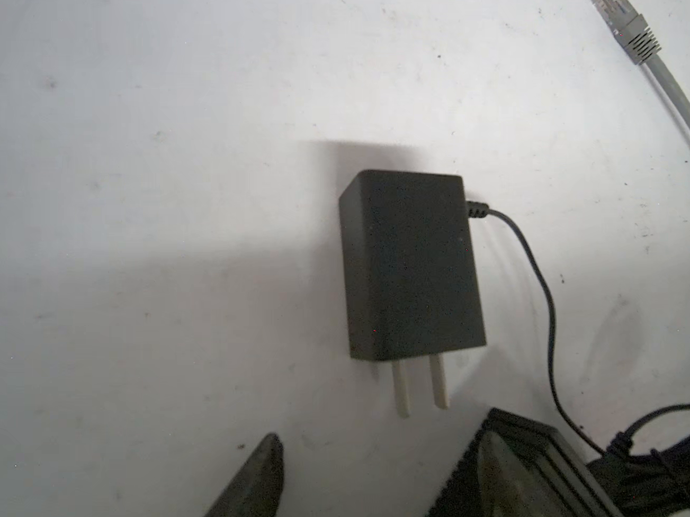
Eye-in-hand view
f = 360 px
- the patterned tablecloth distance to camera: Patterned tablecloth not visible.
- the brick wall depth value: Not found.
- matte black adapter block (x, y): (x=411, y=266)
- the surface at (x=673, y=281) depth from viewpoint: 6.4 inches.
